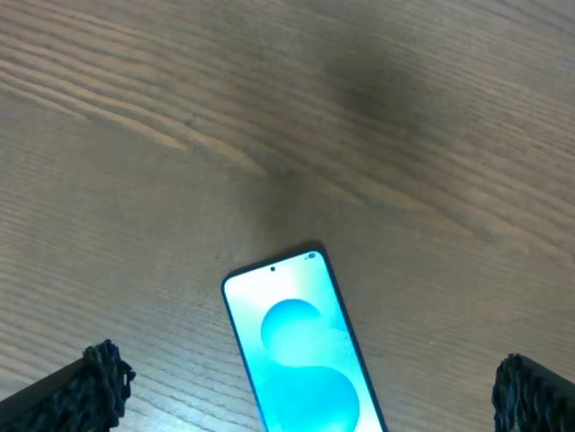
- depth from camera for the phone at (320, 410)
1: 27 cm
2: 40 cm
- 1
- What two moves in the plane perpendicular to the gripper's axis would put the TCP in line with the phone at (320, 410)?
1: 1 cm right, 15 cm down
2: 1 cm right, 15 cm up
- 1
